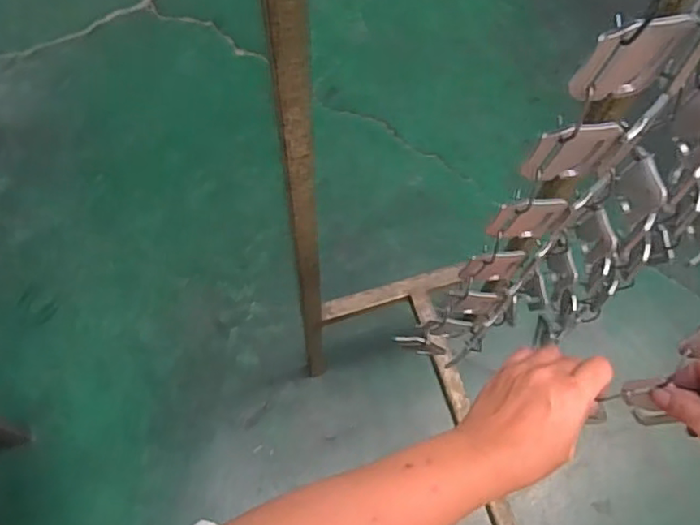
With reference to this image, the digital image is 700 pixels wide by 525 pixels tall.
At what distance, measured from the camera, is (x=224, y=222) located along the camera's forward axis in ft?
5.003

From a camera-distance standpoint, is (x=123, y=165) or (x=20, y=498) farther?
(x=123, y=165)

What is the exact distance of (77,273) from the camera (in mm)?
1371

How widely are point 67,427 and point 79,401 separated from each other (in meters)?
0.054

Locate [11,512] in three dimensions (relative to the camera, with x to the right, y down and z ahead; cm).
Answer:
(-65.3, 48.3, 117.1)

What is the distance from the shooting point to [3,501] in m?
1.178

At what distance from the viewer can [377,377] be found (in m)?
1.308

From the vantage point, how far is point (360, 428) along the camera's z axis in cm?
128.8

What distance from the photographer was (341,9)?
1715 mm

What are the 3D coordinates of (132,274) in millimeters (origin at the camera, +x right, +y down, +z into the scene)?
(-489, 28, 1365)

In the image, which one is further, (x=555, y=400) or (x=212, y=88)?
(x=212, y=88)

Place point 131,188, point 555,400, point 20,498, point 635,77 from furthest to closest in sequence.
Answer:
point 131,188
point 20,498
point 555,400
point 635,77

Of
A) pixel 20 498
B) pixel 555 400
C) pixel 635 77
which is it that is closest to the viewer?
pixel 635 77

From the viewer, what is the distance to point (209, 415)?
1.246 m

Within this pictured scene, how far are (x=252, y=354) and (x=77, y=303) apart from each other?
0.411m

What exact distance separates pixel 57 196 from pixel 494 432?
1.354m

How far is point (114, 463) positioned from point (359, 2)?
137.4cm

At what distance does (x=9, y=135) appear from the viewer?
5.015 feet

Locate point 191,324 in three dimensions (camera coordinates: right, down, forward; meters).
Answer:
(-0.347, 0.135, 1.324)

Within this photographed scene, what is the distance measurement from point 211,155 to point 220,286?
15.12 inches

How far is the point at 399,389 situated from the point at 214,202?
653 mm

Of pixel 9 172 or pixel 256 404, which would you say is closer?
pixel 256 404

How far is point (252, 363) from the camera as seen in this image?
1.290m
